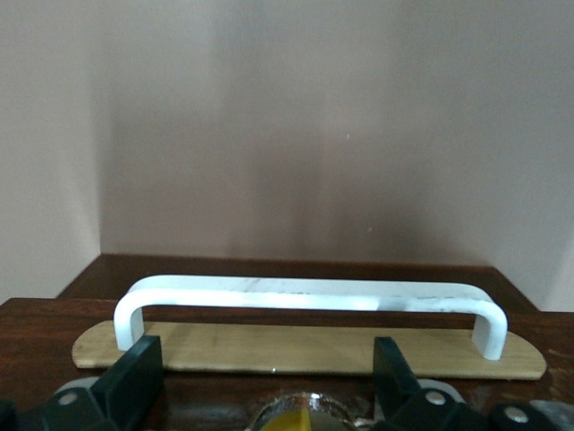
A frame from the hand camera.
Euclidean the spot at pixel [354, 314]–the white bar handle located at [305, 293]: 7 centimeters
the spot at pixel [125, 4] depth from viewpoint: 24 centimeters
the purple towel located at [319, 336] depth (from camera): purple towel not found
